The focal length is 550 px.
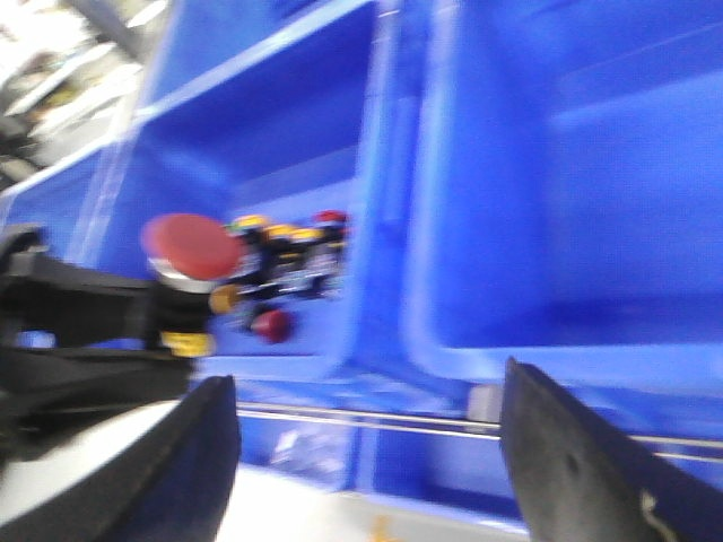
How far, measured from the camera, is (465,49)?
1.233 feet

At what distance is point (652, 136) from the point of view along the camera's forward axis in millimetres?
431

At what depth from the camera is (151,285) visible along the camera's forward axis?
0.788 feet

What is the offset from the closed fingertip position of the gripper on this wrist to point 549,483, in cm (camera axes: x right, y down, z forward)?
(2.8, 0.5, -2.5)

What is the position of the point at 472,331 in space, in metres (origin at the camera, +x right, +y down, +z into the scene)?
(0.068, 0.043, 0.330)

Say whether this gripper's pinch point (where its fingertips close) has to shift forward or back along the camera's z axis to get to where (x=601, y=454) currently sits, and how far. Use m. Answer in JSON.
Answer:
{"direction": "back", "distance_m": 0.038}

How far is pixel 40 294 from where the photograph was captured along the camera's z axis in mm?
249

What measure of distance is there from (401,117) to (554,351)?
0.21 metres

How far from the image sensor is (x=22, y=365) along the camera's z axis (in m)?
0.21

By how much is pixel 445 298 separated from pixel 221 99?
42.4cm

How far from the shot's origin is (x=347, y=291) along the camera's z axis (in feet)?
1.14

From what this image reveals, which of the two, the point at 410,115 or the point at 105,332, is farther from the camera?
the point at 410,115

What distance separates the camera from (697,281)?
37.7 centimetres

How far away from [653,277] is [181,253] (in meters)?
0.33

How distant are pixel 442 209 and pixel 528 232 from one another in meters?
0.11

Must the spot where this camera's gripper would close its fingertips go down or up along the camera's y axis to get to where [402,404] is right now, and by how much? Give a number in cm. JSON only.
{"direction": "down", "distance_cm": 8.8}

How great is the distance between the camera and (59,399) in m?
0.22

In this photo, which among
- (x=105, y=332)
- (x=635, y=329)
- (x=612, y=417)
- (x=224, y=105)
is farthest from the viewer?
(x=224, y=105)

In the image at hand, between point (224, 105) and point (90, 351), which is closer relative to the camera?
point (90, 351)

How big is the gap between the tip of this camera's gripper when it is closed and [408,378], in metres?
0.27

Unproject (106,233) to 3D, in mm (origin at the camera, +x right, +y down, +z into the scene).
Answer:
(-292, -29, 650)

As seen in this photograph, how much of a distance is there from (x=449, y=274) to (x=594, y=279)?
0.16m

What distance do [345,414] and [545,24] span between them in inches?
14.90

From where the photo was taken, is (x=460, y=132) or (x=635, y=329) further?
(x=635, y=329)

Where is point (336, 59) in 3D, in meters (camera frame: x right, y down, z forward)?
(-0.021, -0.191, 0.537)

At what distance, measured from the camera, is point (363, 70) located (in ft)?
1.79

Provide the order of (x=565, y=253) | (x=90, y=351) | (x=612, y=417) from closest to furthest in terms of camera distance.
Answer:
(x=90, y=351)
(x=612, y=417)
(x=565, y=253)
